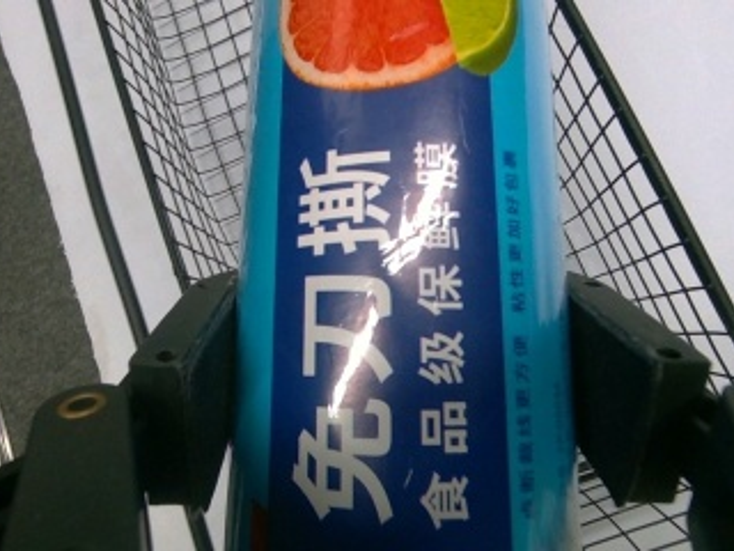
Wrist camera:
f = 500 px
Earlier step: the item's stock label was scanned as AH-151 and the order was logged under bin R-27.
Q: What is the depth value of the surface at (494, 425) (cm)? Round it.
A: 6
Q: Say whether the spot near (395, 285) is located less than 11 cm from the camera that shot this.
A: yes
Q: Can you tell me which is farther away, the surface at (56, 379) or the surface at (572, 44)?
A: surface at (56, 379)
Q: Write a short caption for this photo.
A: Gripper holding a blue cling film package
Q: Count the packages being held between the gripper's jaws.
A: One package
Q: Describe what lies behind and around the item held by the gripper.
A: A dark wire mesh basket sits on a white surface, with a patch of grey at the left.
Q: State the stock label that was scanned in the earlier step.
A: The scanned stock label was AH-151.
